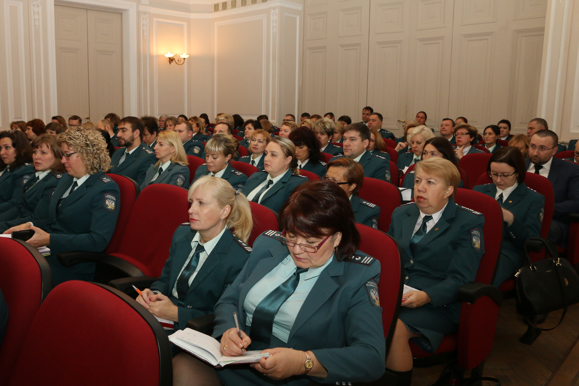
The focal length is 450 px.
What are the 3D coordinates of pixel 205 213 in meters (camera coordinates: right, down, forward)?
(-0.36, 0.09, 1.90)

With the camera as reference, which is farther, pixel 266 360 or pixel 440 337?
pixel 440 337

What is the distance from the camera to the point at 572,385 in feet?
7.23

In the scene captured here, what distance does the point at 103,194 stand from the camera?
8.34 ft

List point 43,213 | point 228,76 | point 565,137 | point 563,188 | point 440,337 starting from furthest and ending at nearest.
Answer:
point 228,76
point 565,137
point 563,188
point 43,213
point 440,337

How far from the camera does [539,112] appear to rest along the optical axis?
5.93 m

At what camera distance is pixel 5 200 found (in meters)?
3.52

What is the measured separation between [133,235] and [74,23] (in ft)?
28.2

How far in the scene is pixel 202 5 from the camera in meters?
11.0

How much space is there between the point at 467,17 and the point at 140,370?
318 inches

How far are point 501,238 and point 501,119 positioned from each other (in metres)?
5.90

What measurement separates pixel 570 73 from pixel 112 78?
880 centimetres

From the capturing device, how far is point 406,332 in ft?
6.12

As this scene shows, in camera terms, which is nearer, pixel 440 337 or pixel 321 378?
pixel 321 378

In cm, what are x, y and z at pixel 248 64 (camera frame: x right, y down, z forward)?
(-94, -298, 1045)

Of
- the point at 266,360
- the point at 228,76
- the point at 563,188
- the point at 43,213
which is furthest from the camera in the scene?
the point at 228,76

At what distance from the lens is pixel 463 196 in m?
2.37

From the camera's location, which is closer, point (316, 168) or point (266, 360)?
point (266, 360)

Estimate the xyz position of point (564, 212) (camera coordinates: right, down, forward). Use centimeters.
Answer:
(201, 14, 330)

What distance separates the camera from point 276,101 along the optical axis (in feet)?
32.7

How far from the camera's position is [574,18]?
5.47 meters

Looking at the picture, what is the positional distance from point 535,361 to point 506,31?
6207mm

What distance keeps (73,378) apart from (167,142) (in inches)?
120
